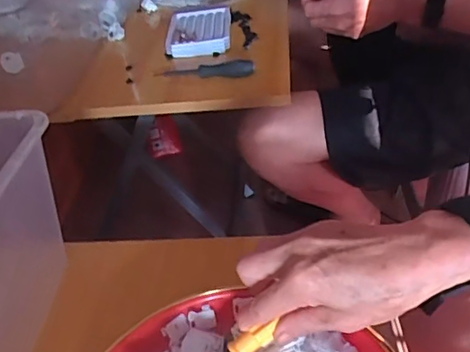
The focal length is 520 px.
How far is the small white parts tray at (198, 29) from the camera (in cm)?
80.8
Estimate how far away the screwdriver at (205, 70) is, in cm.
70.9
